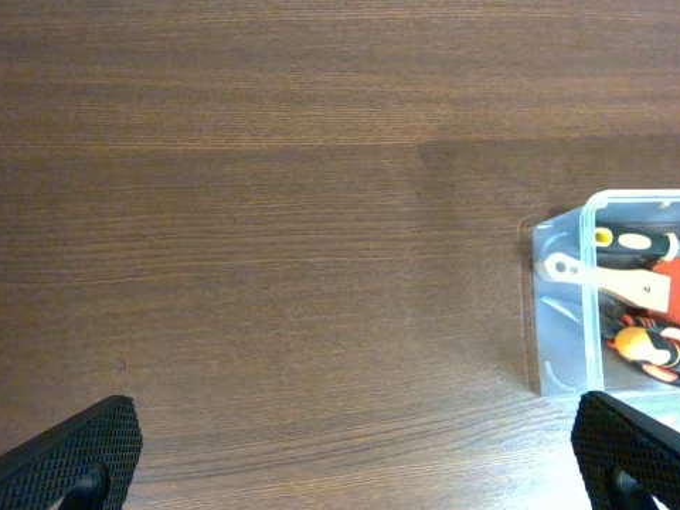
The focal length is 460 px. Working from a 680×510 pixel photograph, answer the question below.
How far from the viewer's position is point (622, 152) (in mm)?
442

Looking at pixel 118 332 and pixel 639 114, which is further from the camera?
pixel 639 114

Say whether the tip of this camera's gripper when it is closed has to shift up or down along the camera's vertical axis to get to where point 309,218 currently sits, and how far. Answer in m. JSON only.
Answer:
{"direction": "up", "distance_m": 0.065}

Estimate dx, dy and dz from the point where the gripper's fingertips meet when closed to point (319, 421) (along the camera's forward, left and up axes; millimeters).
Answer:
(290, 20, -105)

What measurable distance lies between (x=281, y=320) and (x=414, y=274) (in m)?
0.12

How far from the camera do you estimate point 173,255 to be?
0.39 metres

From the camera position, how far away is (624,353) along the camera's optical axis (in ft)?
1.23

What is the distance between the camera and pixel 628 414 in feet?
0.25

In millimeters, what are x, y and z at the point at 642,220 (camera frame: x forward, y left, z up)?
(419, -285, 33)

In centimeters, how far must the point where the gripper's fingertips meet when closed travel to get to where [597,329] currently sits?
28.8

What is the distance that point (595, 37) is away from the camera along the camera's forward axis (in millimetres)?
451

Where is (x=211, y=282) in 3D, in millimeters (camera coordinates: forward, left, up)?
(387, 106, -23)

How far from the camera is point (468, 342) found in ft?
1.33

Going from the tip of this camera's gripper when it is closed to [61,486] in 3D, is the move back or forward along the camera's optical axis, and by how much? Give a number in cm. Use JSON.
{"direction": "back", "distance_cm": 2.1}

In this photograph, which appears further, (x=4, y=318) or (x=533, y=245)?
(x=533, y=245)

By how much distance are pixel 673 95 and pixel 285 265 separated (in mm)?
431

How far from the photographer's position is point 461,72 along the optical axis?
1.413ft

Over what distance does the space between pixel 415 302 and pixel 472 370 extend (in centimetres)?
7.9

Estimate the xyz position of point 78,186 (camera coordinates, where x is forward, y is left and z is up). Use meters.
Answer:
(0.383, 0.213, 0.056)

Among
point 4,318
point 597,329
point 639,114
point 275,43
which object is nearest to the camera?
point 597,329

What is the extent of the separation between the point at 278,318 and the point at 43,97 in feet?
0.87

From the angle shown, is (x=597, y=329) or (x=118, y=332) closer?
(x=597, y=329)

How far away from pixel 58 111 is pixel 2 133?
0.152 ft

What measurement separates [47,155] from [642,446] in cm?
43.8

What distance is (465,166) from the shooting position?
0.42 meters

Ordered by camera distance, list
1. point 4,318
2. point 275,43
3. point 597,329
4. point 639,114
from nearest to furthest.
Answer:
1. point 597,329
2. point 4,318
3. point 275,43
4. point 639,114

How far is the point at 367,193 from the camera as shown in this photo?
409 millimetres
